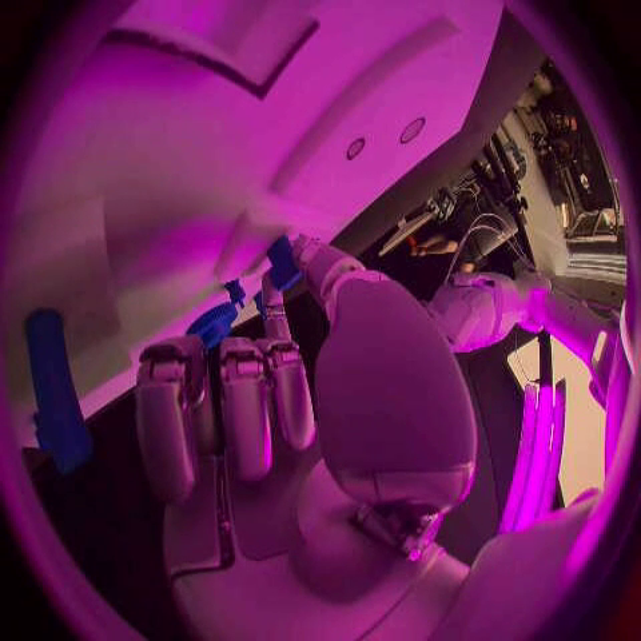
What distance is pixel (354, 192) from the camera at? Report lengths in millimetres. Roughly 137 mm
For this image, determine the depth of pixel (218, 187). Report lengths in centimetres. Roughly 6.1 cm
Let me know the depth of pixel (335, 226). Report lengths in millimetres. Roughly 188 mm
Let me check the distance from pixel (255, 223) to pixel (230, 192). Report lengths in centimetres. Roughly 2.6 cm
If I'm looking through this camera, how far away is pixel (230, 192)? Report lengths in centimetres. Roughly 6.8 cm
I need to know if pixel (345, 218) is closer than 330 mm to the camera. Yes
